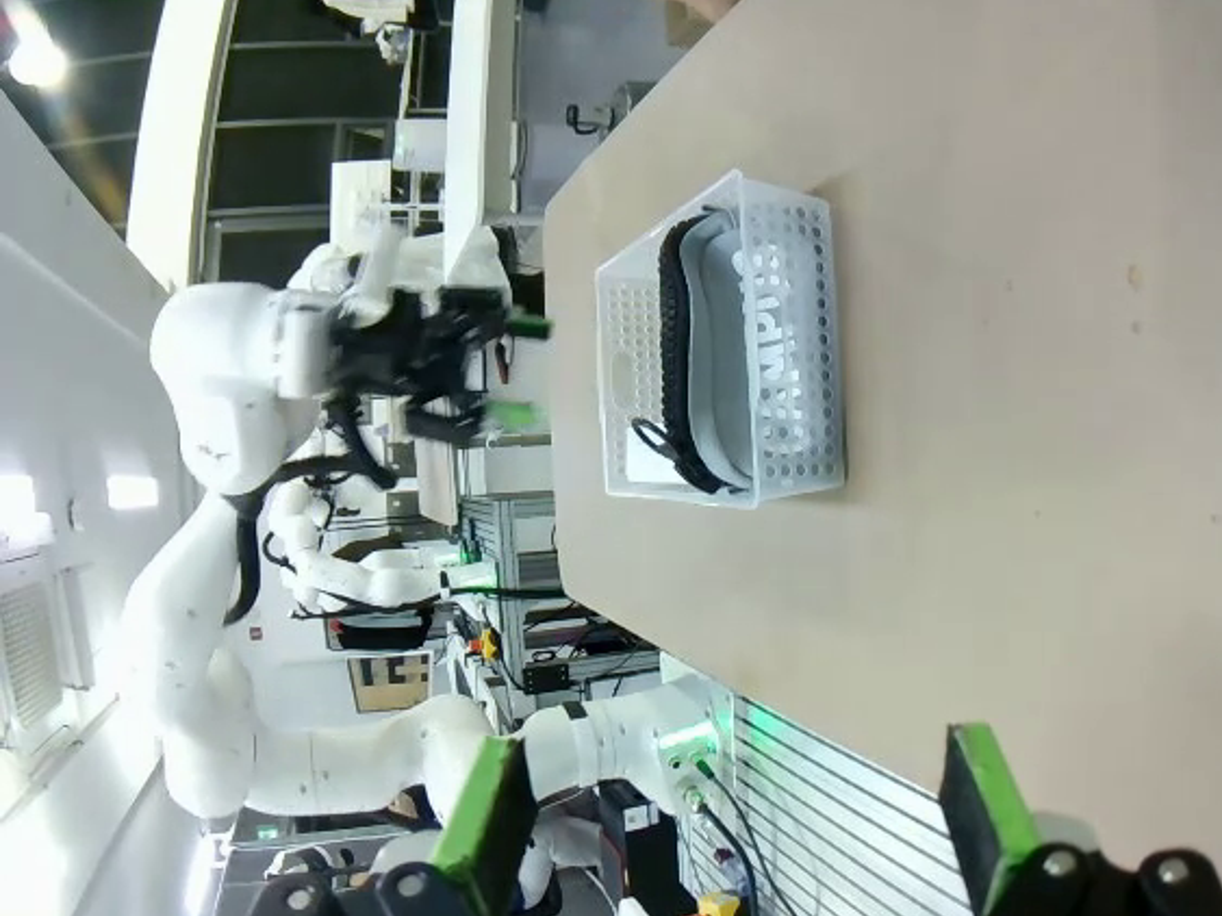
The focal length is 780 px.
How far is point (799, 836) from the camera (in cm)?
86.6
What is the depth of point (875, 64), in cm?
42.9
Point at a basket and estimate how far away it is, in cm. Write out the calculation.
Position in the image: (793, 341)
Edges: (707, 186), (726, 505)
Size in the image = sqrt((726 - 707)^2 + (505 - 186)^2) = 320 px
True size ≈ 21.3 cm
Distance from the camera = focal length * true size / size in the image = 780 * 21.3 / 320 = 51.9 cm
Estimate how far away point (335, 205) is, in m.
4.726
